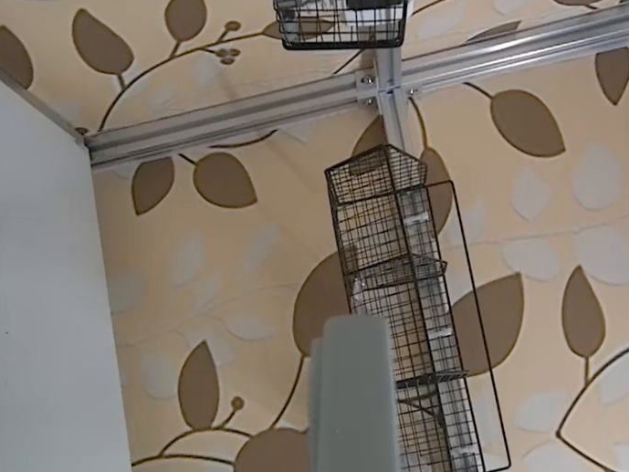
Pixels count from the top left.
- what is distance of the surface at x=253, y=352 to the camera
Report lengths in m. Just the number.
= 0.813
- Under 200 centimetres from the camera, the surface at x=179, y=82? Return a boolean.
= true
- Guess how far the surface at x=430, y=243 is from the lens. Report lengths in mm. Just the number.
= 765
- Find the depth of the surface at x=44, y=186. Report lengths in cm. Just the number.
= 70.3
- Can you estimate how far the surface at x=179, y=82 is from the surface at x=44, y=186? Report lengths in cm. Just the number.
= 20.8
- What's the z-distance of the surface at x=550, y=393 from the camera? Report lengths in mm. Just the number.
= 732
